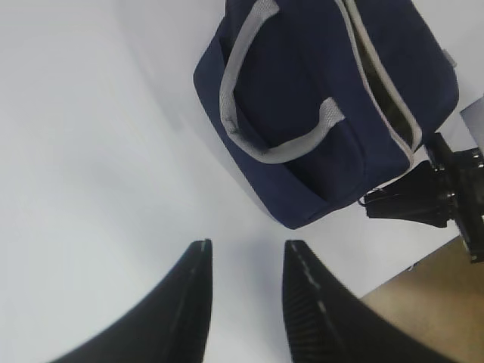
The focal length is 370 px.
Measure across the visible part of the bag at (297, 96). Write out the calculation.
True size ≈ 23.6 cm
Opposite edges: (223, 140), (424, 23)
Size in pixels = √((424 − 223)² + (140 − 23)²) = 233 px
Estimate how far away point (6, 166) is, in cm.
44.2
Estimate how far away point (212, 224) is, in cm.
46.5
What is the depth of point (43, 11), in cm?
50.4
